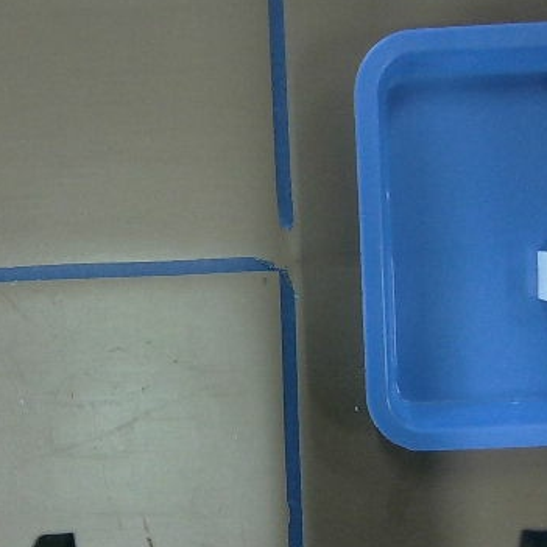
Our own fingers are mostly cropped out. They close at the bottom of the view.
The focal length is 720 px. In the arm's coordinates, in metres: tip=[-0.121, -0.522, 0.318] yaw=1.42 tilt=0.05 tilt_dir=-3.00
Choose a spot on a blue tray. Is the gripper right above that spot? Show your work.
Blue tray: pixel (516, 141)
Spot straight below the gripper: (275, 332)
Gap right in the picture ≈ 0.161 m
Gap up in the picture ≈ 0.125 m
Picture right, in the arm's axes = (cos(yaw), sin(yaw)) = (cos(1.42), sin(1.42)) = (0.150, 0.989)
Picture up, in the arm's axes = (-sin(yaw), cos(yaw)) = (-0.989, 0.150)
Move = gap right × picture right + gap up × picture up = 0.161 × (0.150, 0.989) + 0.125 × (-0.989, 0.150) = (-0.099, 0.178) m
Target = tip + move = (-0.121, -0.522) + (-0.099, 0.178) = (-0.220, -0.344) m
Length of the move = √((-0.099)² + 0.178²) = 0.204 m
Lined up (within 0.02 m)? 0.204 ≥ 0.02, so no
